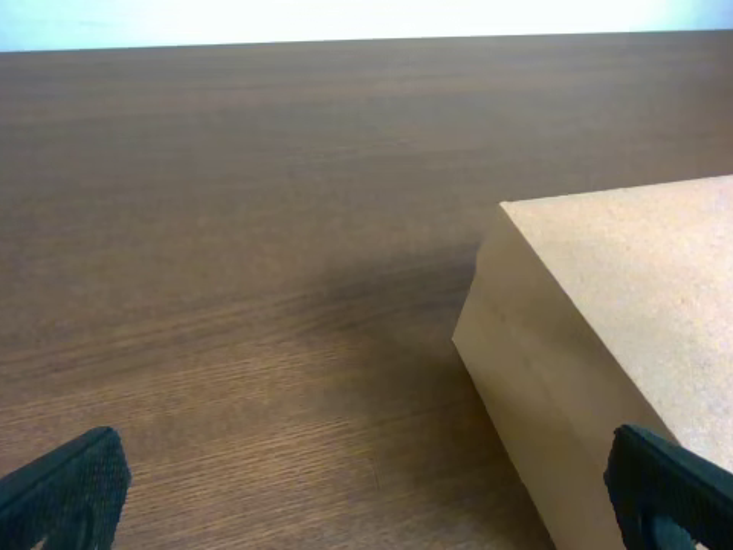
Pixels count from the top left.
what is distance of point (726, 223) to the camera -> 21.5 centimetres.
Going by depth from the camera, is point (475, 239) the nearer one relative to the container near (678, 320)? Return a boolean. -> False
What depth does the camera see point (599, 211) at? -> 21.5 centimetres.
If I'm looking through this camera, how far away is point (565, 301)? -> 17.9 centimetres.
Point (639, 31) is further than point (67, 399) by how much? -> 47.0 centimetres.
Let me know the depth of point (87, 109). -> 43.2 centimetres.
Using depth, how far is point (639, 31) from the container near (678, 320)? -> 71.4 centimetres.
